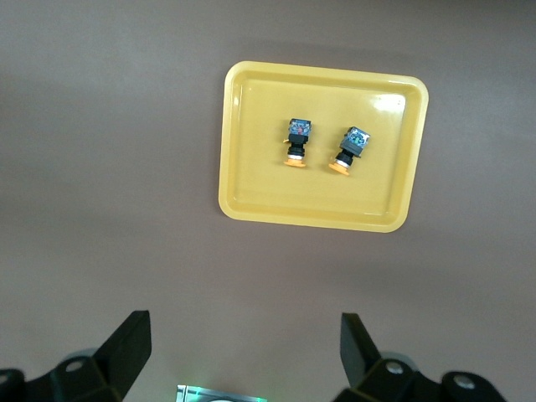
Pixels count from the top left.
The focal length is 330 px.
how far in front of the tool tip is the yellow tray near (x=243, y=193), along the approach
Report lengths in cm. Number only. 43.8
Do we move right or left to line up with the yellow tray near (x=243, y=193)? left
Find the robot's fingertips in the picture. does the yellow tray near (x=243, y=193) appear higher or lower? higher
